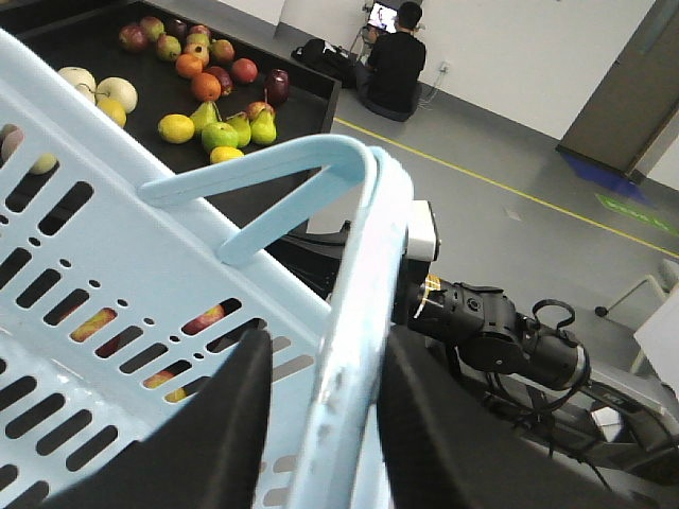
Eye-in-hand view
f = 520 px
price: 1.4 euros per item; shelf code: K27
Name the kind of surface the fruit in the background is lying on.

A black surface with a raised edge

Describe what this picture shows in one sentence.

A gripper's dark fingers are at the handle of a pale blue slotted plastic basket, with a black robot arm, assorted fruit and a seated person in the background.

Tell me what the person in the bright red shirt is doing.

The shirt is black; they're sitting at a screen.

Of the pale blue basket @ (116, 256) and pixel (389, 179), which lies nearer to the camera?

Pixel (389, 179).

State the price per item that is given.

The price given is 1.4 euros per item.

